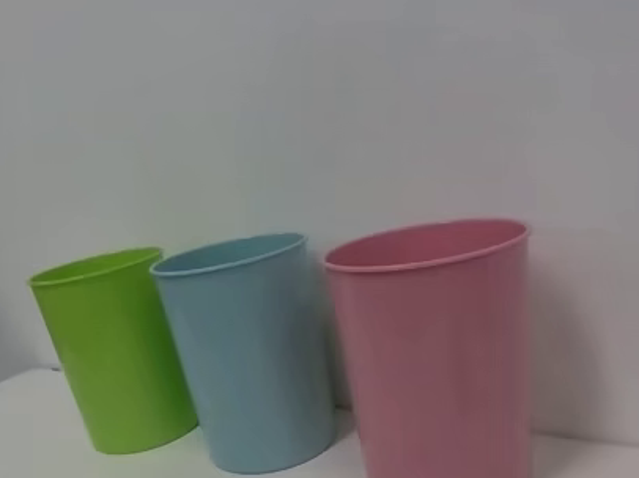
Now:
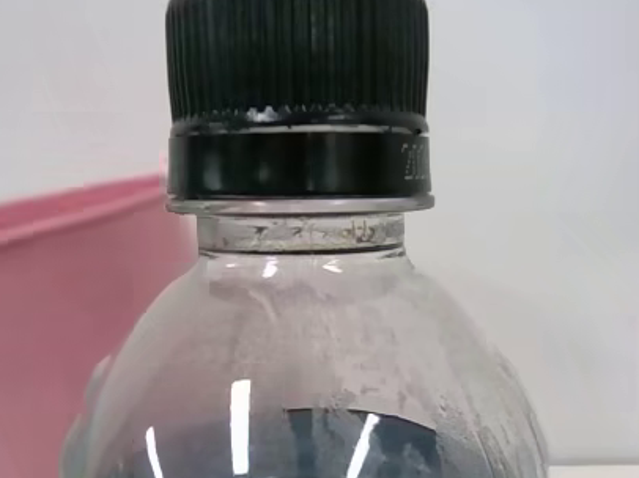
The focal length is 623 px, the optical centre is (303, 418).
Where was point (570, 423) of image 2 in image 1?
out of view
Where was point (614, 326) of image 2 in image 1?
out of view
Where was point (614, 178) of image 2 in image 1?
out of view
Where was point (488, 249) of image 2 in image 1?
out of view
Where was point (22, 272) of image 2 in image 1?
[440, 273]
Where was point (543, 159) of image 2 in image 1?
out of view
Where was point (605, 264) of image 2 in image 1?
out of view
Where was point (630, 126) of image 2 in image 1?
out of view
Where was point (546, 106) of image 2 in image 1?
out of view
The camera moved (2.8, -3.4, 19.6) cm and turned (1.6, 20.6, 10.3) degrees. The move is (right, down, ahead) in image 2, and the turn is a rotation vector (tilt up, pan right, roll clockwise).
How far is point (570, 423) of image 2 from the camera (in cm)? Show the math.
Match in image 1: out of view, so can't triangulate
Depth by eye ≈ 40.3 cm
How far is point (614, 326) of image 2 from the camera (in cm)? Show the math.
Match in image 1: out of view, so can't triangulate
Depth by eye ≈ 36.6 cm
